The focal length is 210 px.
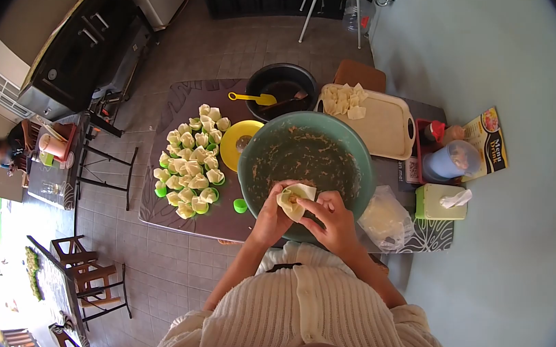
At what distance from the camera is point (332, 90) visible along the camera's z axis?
27.38 inches

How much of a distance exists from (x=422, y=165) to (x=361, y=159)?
0.291 meters

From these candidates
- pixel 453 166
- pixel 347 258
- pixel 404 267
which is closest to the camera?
pixel 347 258

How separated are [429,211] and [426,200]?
0.117 ft

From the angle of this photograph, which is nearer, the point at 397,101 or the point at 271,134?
the point at 271,134

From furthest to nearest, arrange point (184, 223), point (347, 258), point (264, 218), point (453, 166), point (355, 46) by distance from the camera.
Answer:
point (355, 46)
point (184, 223)
point (453, 166)
point (264, 218)
point (347, 258)

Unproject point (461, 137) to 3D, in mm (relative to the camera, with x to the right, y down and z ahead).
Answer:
(619, -129, 501)

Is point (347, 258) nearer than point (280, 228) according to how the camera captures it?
Yes

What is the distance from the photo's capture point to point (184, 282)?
1.299 meters

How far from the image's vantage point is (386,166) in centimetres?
66.8

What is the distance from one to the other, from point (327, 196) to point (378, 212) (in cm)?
34.4

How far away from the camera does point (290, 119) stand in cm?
58.0

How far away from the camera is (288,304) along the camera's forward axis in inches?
8.97

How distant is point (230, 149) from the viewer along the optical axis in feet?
2.253

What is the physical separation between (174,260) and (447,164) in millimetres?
1701

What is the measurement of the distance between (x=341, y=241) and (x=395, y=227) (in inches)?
10.63

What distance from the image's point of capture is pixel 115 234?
1.394m

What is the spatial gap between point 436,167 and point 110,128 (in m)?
2.412

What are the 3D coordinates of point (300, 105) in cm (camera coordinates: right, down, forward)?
(8.0, -24.7, 73.0)

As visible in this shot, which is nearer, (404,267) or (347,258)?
(347,258)

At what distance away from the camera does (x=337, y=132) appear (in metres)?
0.586

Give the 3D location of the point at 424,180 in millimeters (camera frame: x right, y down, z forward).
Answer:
(514, 21, 608)

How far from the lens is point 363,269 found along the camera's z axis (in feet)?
1.061
